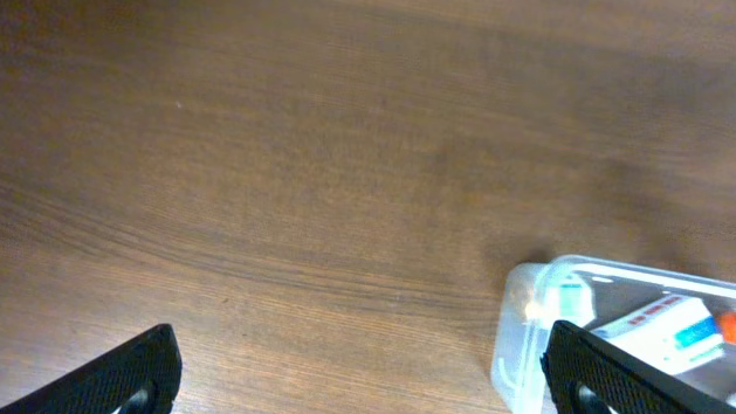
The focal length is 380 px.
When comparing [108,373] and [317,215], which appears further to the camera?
[317,215]

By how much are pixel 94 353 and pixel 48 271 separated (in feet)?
0.274

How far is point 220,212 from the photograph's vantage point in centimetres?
33.6

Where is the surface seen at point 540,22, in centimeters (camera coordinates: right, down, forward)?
(16.1, -17.2, 35.3)

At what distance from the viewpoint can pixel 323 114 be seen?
1.131ft

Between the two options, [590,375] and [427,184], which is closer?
[590,375]

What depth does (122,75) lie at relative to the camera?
0.349 metres

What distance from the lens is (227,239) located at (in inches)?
13.14

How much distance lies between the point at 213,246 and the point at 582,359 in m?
0.312

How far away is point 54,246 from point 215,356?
17.6 centimetres

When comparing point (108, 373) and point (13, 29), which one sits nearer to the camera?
point (108, 373)

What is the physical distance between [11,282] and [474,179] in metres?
0.420

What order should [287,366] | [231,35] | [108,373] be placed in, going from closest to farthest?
[108,373] → [287,366] → [231,35]

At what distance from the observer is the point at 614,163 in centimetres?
34.0

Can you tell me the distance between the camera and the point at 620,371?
2.70 inches

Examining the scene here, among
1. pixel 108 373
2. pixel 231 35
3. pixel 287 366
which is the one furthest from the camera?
pixel 231 35

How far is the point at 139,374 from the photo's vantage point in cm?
7.8

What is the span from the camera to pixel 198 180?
0.339 meters

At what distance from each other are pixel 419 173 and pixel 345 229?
0.082m

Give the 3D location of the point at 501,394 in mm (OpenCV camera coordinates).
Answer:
(114, 160, 321)

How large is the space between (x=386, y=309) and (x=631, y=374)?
270 mm

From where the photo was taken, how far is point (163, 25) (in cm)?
35.3

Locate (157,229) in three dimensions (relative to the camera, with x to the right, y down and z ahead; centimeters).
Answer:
(-18.7, 2.0, 33.5)
